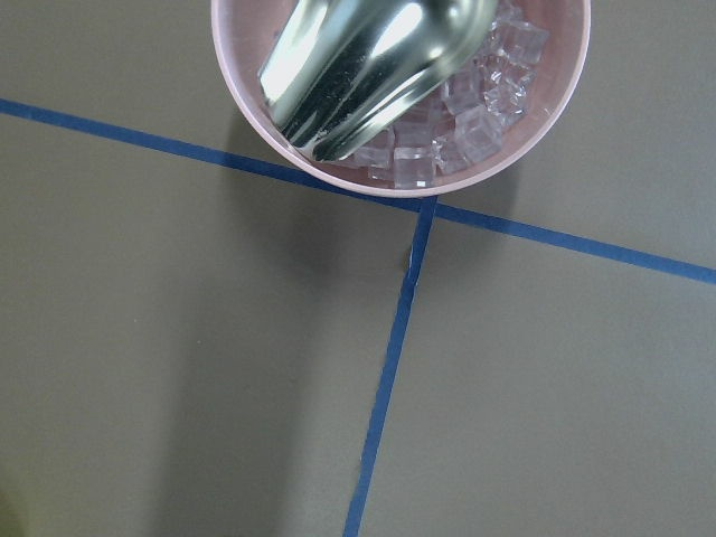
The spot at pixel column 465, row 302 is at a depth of 0.362 m.
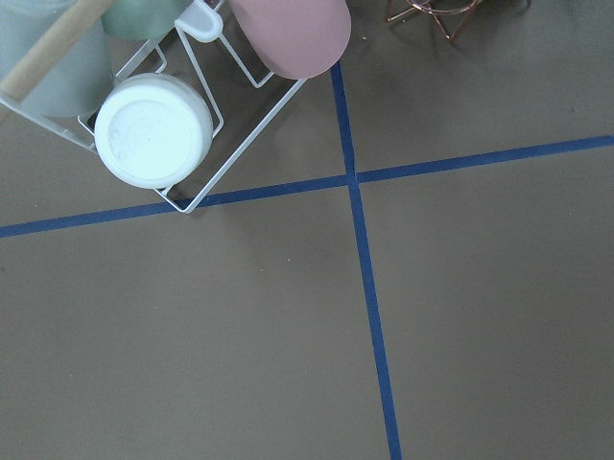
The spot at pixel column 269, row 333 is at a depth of 0.398 m.
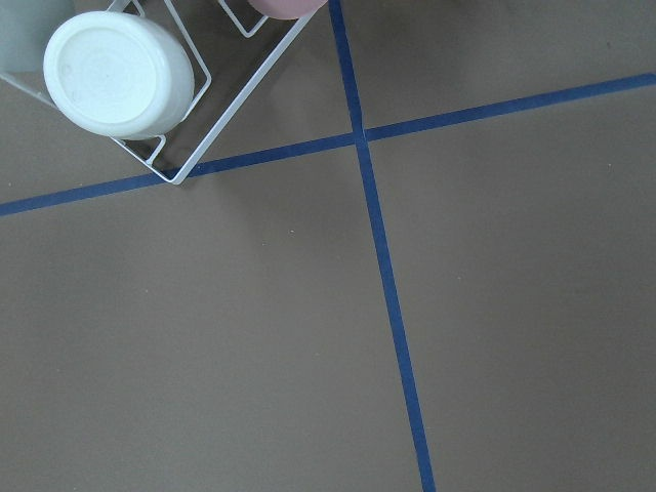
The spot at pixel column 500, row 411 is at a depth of 0.372 m.
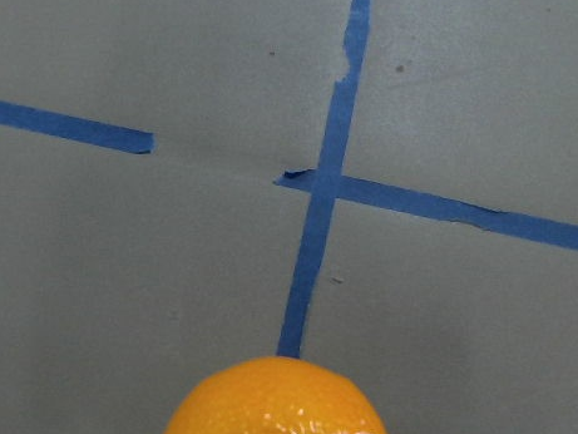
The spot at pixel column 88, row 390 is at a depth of 0.211 m.
